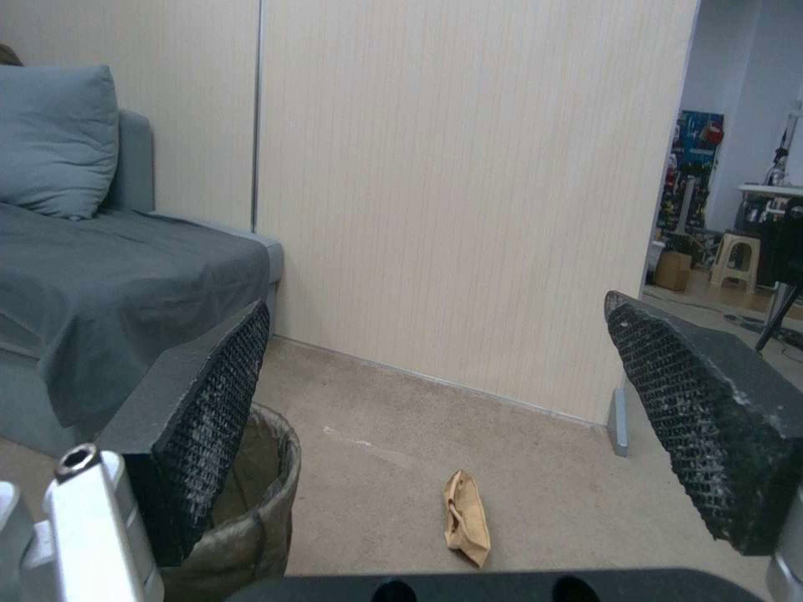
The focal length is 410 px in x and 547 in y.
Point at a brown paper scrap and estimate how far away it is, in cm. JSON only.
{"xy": [467, 517], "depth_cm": 83.2}
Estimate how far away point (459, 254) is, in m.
1.298
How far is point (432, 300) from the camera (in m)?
1.358
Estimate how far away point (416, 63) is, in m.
1.204
